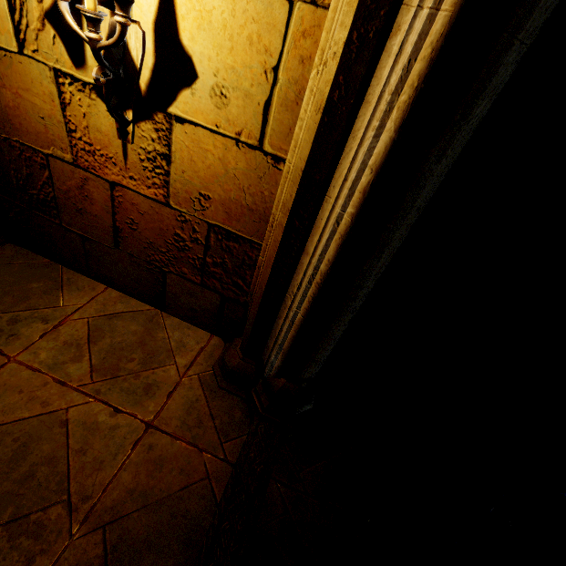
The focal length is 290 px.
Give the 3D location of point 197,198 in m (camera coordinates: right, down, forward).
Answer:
(-0.58, -0.58, 1.99)

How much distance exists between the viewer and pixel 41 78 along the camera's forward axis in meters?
1.84

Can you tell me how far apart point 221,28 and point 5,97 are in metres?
1.70

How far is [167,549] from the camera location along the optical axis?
163cm

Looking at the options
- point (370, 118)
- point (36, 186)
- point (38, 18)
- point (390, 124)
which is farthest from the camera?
point (36, 186)

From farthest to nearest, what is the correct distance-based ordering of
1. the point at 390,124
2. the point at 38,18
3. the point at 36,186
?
the point at 36,186, the point at 38,18, the point at 390,124

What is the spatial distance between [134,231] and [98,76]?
1.08 m

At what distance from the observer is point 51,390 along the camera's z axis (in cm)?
205

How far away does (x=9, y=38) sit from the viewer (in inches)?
69.1

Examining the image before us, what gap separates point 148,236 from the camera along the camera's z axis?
2322 millimetres

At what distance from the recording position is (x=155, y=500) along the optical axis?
177cm

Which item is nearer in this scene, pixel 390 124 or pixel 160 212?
pixel 390 124

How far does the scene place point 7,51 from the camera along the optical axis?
1804mm

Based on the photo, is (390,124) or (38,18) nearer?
(390,124)

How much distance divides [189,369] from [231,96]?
2015 mm

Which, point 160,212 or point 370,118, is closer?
point 370,118

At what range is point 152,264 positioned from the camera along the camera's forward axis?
2.49 m

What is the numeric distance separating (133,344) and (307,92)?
228 centimetres

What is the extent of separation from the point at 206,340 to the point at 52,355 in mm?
1167

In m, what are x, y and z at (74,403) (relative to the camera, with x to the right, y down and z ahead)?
(-1.47, 0.84, 2.03)

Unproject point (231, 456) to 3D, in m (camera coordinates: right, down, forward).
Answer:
(-0.37, 1.23, 2.06)

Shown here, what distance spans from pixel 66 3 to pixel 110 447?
2.46 meters

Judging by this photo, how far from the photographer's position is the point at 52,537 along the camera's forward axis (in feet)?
5.05
